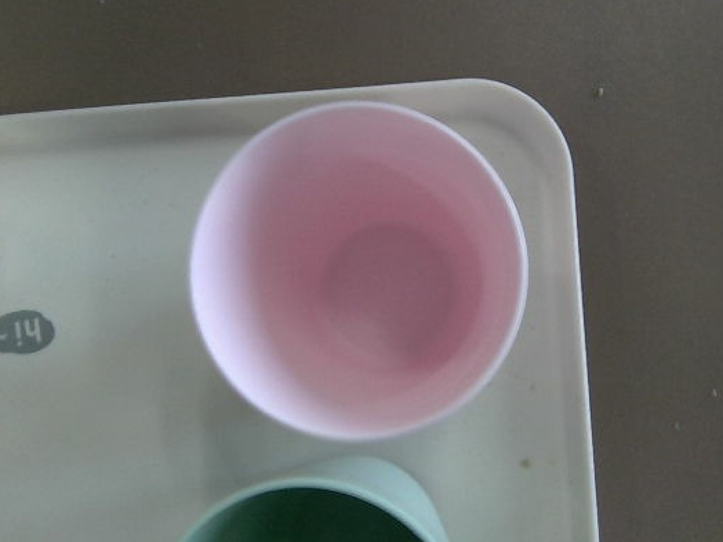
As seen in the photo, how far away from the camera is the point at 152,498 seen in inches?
9.05

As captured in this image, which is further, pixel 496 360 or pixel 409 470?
pixel 409 470

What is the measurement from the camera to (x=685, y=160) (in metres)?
0.217

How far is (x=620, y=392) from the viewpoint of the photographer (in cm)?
21.3

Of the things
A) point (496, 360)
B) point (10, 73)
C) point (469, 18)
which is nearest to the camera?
point (496, 360)

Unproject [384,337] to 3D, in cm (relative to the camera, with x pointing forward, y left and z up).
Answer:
(22.0, -0.8, -2.3)

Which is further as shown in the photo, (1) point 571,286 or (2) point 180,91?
(2) point 180,91

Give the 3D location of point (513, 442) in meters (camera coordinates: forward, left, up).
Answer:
(0.215, -0.052, -0.058)

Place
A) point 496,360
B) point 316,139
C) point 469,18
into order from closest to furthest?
1. point 496,360
2. point 316,139
3. point 469,18

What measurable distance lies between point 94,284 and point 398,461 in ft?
0.421

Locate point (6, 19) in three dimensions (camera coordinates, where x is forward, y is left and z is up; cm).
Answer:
(25.7, 14.1, 10.0)

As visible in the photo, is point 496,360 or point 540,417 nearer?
point 496,360

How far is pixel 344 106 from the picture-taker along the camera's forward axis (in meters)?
0.144

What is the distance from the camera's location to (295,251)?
207mm

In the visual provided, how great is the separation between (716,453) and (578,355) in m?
0.054

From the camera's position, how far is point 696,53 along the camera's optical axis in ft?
0.720

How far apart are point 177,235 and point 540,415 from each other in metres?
0.144

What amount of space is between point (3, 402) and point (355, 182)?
0.159m

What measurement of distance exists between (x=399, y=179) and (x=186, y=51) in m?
0.113

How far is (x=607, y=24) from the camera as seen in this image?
0.737ft

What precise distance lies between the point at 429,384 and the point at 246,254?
0.061 meters

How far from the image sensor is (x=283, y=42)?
0.240 m

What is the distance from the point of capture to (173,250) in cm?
23.7
